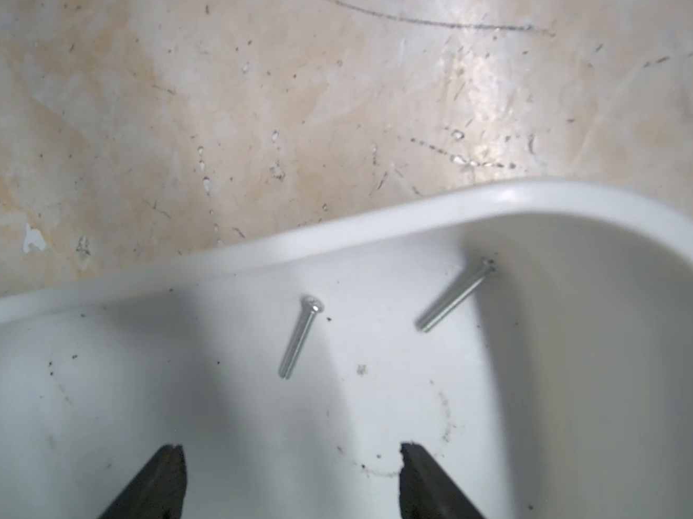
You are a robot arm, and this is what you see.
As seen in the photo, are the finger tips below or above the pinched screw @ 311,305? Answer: In the photo, the finger tips are below the pinched screw @ 311,305.
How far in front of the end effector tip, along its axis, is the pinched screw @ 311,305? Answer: Looks like 52 millimeters.
